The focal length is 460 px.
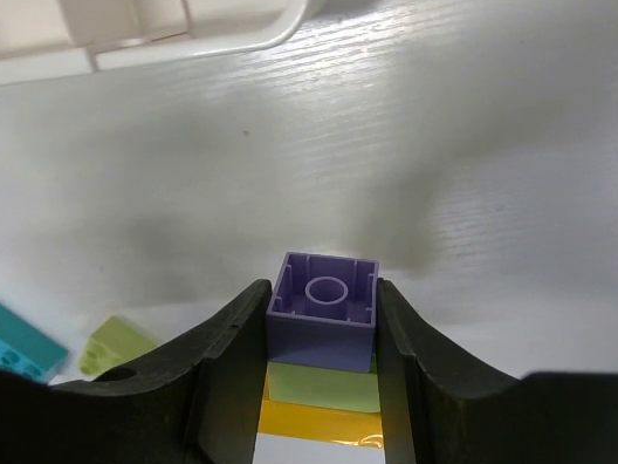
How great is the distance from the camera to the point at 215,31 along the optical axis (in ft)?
0.60

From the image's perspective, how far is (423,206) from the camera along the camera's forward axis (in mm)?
190

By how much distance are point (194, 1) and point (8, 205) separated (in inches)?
6.58

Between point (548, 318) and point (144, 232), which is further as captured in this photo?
point (144, 232)

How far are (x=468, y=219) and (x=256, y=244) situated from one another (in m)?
0.10

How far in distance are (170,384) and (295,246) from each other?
0.15 metres

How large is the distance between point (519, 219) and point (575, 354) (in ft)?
0.24

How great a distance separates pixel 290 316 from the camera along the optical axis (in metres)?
0.13

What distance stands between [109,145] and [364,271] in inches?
5.74

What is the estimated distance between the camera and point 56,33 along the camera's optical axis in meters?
0.21

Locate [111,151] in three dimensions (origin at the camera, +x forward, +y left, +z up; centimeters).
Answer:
(22.7, 9.4, 3.9)

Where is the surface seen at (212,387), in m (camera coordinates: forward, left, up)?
(0.081, 0.017, -0.027)

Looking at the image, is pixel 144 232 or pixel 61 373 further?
pixel 61 373

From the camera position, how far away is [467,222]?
18.7cm

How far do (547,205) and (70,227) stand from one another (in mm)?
239

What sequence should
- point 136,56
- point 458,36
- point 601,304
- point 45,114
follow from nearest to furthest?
1. point 136,56
2. point 458,36
3. point 601,304
4. point 45,114

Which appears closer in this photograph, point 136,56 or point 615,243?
point 136,56

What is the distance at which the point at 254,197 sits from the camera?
213 millimetres

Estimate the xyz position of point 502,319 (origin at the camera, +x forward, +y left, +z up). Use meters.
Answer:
(0.202, -0.088, -0.039)

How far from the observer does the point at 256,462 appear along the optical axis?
30.7 centimetres

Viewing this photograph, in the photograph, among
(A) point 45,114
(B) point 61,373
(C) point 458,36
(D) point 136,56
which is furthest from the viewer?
(B) point 61,373

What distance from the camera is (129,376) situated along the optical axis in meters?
0.07

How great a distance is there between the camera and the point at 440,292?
206mm
